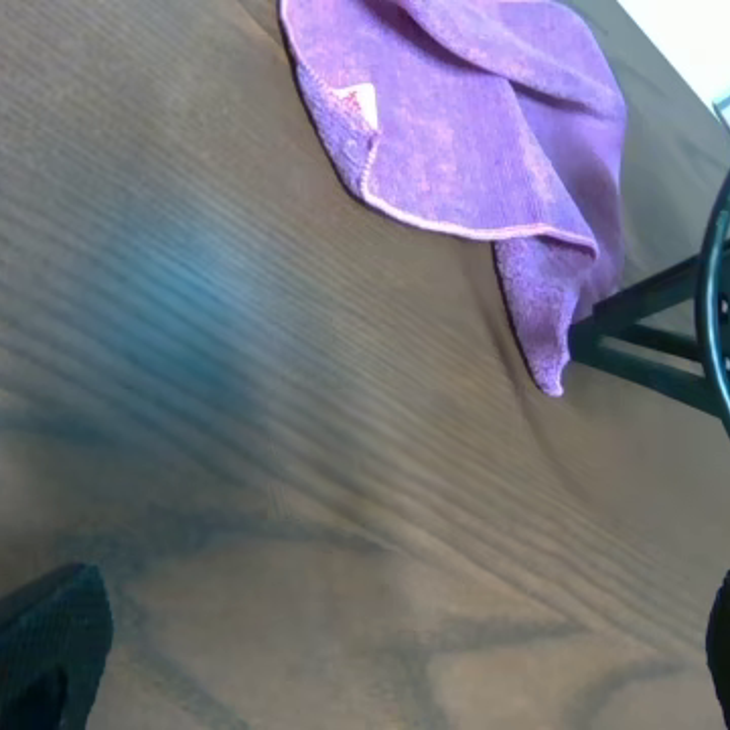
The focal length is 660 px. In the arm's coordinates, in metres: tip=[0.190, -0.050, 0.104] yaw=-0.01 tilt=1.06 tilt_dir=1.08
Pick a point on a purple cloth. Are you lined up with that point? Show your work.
Purple cloth: at (463, 98)
Going straight down, the gripper lands at: (119, 625)
Gap right in the picture ≈ 0.120 m
Gap up in the picture ≈ 0.258 m
Picture right, in the arm's axes = (cos(yaw), sin(yaw)) = (cos(-0.01), sin(-0.01)) = (1.000, -0.010)
Picture up, in the arm's axes = (-sin(yaw), cos(yaw)) = (0.010, 1.000)
Move = gap right * picture right + gap up * picture up = 0.120 * (1.000, -0.010) + 0.258 * (0.010, 1.000) = (0.123, 0.257) m
Target = tip + move = (0.190, -0.050) + (0.123, 0.257) = (0.313, 0.207) m
Distance to move = sqrt(0.123^2 + 0.257^2) = 0.285 m
Lined up (within 0.02 m)? 0.285 >= 0.02, so no
